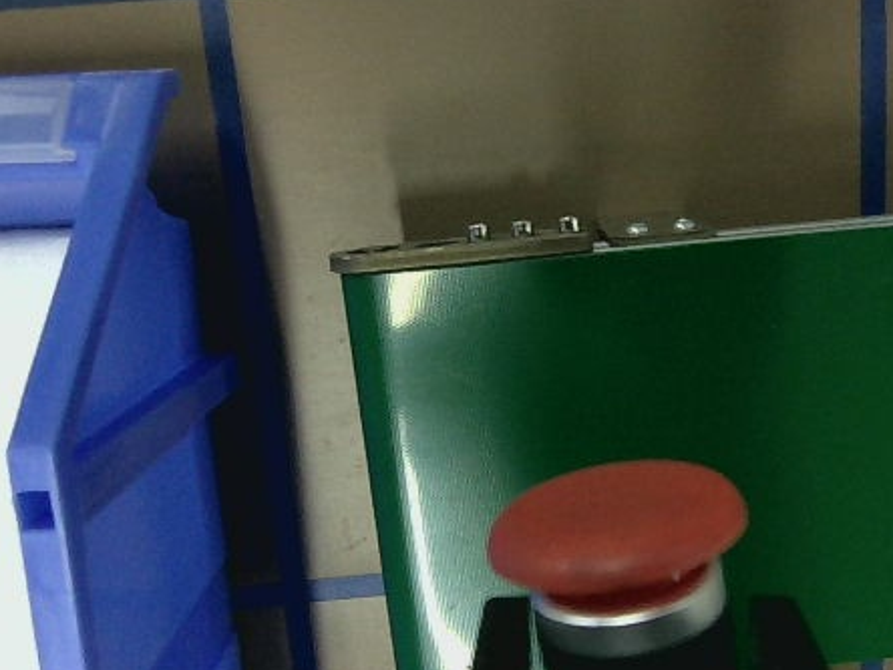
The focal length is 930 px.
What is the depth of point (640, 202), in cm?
35.6
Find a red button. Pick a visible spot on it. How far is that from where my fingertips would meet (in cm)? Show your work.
Where the fingertips would meet: pixel (652, 650), depth ≈ 16.0 cm
Red button: pixel (608, 532), depth ≈ 14.5 cm
Forward = object depth - fingertip depth = 14.5 - 16.0 = -1.5 cm
Right of the fingertips ≈ -0.8 cm
Down from the fingertips ≈ -2.4 cm
Distance = √(forward² + right² + down²) = √((-1.5)² + (-0.8)² + (-2.4)²) = 2.9 cm
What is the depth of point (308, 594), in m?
0.38
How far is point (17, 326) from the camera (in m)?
0.33
